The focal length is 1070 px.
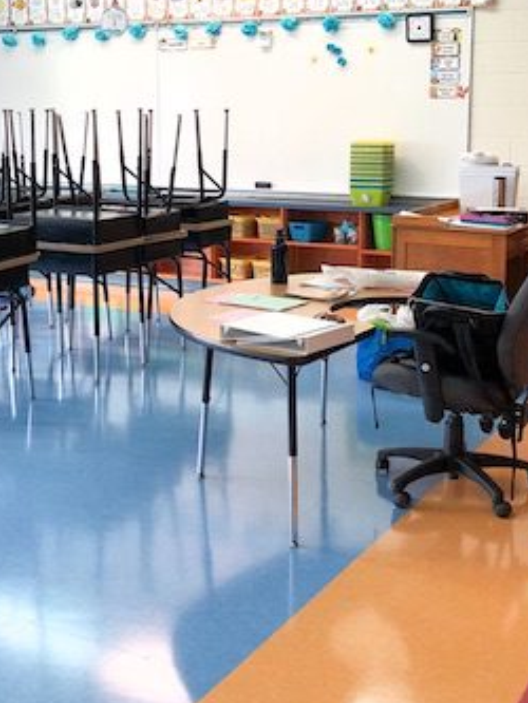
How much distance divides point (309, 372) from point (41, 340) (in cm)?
174

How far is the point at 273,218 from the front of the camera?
807cm

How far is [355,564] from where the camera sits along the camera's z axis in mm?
3441

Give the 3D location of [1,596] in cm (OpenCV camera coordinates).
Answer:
(-78, 72, 318)

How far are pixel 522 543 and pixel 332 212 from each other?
4.45m

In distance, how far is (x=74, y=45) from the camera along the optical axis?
8681 millimetres

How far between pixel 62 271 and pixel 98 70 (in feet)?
11.9

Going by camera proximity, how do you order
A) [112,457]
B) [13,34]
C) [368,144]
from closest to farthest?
[112,457] < [368,144] < [13,34]

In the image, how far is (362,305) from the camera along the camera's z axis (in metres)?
4.20

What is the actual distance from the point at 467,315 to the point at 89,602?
1550mm

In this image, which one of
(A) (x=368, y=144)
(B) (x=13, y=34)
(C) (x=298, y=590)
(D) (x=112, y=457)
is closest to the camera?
(C) (x=298, y=590)

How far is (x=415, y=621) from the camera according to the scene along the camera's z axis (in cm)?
307

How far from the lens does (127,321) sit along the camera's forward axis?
6.79m

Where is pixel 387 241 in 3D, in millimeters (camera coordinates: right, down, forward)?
(853, -763, 7392)

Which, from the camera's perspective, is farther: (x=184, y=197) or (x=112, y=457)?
(x=184, y=197)

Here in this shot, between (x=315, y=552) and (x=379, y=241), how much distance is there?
13.8ft

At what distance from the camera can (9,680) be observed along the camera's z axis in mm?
2727

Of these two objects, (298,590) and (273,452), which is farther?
(273,452)

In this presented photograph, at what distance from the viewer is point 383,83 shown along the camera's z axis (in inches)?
297

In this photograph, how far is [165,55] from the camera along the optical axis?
831cm

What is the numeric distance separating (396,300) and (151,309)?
2803 mm

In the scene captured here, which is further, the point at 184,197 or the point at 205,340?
the point at 184,197

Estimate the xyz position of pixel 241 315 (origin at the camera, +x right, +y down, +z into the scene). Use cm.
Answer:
(-8, -13, 373)
